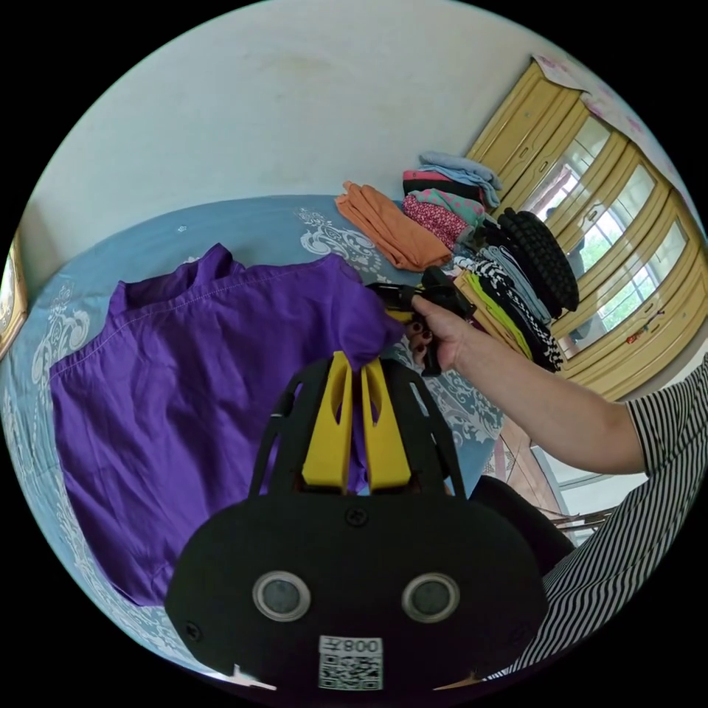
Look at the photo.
Operator: Tell me: pixel (328, 427) or pixel (262, 376), which is nearer the camera?
Robot: Pixel (328, 427)
Operator: Please tell me whether pixel (181, 332) or pixel (513, 272) is farther from the camera.
Robot: Pixel (513, 272)
Operator: Tell me whether pixel (243, 341) is closer to the camera than pixel (267, 276). True or false?
Robot: True
Operator: what depth is pixel (459, 422) at
Roughly is fine. Don't use digits.
Robot: Forty-five centimetres
Operator: Say how far pixel (181, 332) is from pixel (267, 276). Roughly is fine. Don't use digits.
Robot: Twenty-four centimetres
Operator: Pixel (262, 376) to pixel (513, 272), how far? Roughly is fine. Don't use digits.
Robot: One hundred five centimetres
Operator: Measure the straight-line distance from pixel (459, 422) to pixel (243, 341). Roughly is fine. Don't use digits.
Robot: Fifty centimetres
